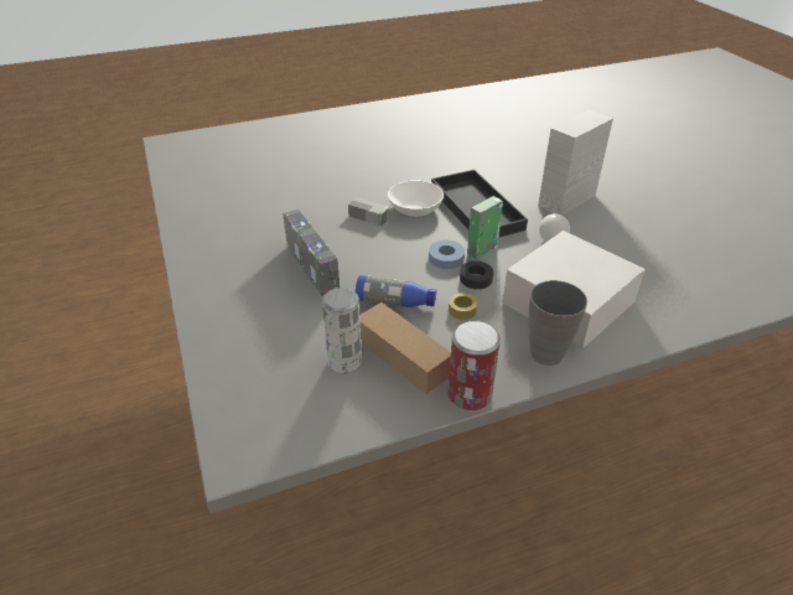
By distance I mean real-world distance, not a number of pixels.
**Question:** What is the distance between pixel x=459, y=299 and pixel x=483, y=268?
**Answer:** 9.6 centimeters

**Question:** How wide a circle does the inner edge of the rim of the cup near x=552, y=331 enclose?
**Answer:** 8.0 centimeters

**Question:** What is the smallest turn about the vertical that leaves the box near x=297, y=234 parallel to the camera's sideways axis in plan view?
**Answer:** 62°

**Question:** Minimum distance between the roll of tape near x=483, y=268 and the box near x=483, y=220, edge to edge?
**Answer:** 2.9 centimeters

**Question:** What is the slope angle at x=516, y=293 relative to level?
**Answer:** 90°

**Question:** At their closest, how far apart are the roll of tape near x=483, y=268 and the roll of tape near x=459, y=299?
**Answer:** 3.9 centimeters

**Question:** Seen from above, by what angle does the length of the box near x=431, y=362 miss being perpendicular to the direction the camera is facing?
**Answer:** 47°

